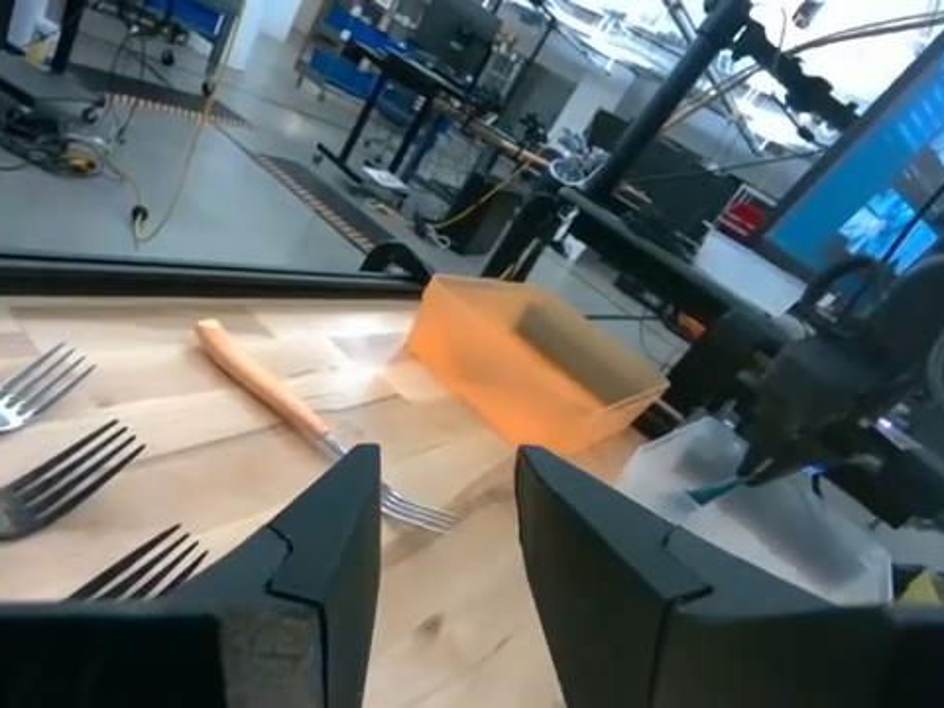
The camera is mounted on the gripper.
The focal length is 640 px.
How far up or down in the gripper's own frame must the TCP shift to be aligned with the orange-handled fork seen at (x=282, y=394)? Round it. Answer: 0.10 m down.
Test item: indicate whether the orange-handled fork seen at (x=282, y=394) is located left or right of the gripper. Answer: Left.
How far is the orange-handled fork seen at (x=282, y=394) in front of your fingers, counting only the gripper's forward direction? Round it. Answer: 0.26 m.
